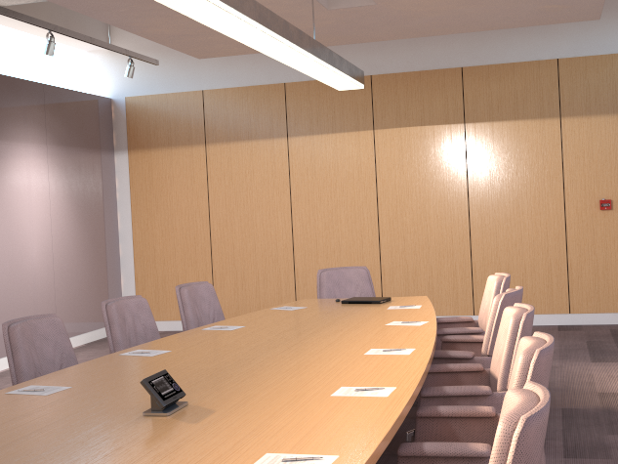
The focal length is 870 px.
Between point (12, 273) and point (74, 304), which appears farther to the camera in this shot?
point (74, 304)

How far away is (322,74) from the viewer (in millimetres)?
5918

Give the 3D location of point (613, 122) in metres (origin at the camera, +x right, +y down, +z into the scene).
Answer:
(3.42, -1.23, 9.62)

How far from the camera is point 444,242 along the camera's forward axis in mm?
10194

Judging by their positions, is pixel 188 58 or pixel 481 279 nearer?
pixel 481 279

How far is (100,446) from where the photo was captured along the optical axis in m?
2.86

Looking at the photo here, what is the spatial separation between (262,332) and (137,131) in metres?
6.52

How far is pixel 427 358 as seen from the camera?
4099mm

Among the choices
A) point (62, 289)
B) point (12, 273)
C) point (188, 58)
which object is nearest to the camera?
point (12, 273)

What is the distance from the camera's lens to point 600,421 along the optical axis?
5.64m

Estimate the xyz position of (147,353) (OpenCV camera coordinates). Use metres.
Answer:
(-0.87, 0.65, 4.72)

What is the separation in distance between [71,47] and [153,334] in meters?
6.23

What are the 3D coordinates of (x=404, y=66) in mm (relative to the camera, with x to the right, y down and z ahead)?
(1139, -1964, 10243)

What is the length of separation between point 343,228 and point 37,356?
19.7ft

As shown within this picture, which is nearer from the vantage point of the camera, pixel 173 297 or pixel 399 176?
pixel 399 176

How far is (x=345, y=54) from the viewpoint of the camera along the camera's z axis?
10.4m

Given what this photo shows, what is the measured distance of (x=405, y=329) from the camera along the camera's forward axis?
5.08 m

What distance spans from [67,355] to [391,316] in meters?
2.03

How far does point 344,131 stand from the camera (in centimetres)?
1047

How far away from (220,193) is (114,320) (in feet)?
17.7

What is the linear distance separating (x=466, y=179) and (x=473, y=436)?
6.74 m

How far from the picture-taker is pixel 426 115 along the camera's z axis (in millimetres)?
10190

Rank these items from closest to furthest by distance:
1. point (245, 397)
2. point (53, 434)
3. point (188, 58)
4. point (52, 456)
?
1. point (52, 456)
2. point (53, 434)
3. point (245, 397)
4. point (188, 58)
